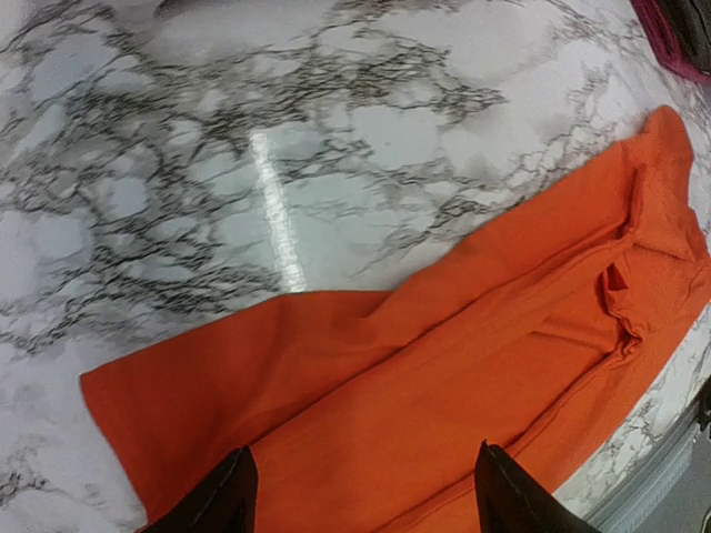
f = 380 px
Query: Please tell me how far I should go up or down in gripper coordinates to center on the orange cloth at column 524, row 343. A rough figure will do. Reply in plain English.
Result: The TCP, moving up or down in the gripper's frame to center on the orange cloth at column 524, row 343, needs to go 5 cm down.
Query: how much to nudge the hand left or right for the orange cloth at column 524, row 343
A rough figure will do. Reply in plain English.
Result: The side-to-side move that centers the gripper on the orange cloth is 11 cm to the right.
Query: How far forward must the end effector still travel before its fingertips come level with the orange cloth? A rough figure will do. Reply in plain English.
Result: The approach-axis offset between the TCP and the orange cloth is 13 cm.
